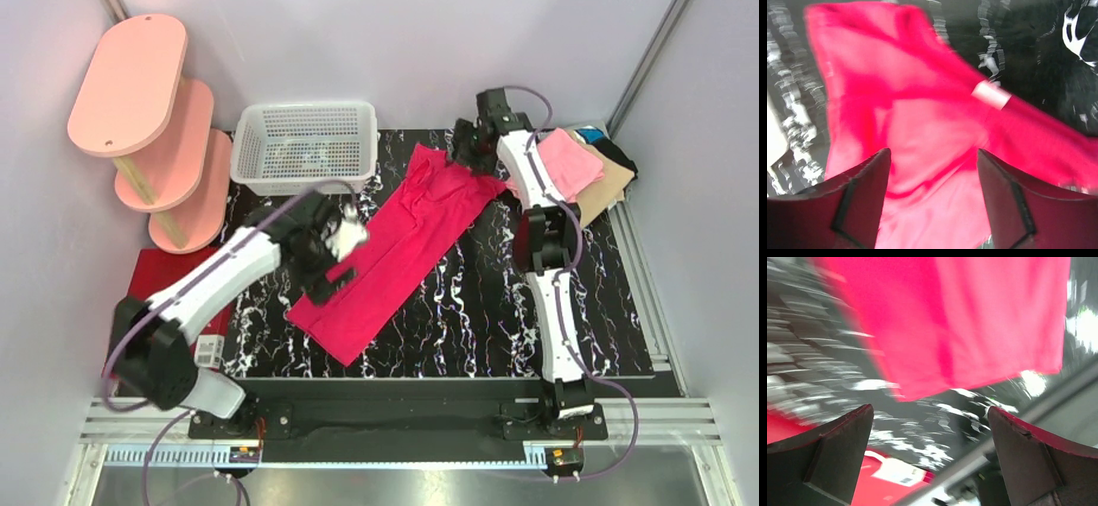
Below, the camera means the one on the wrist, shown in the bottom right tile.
Tell me which way, left or right, the TCP should go for the hem @ (978, 383).
right
Report the distance the hem @ (978, 383) lies ahead of the fingertips along the gripper's heading. Report lengths in inches.
3.1
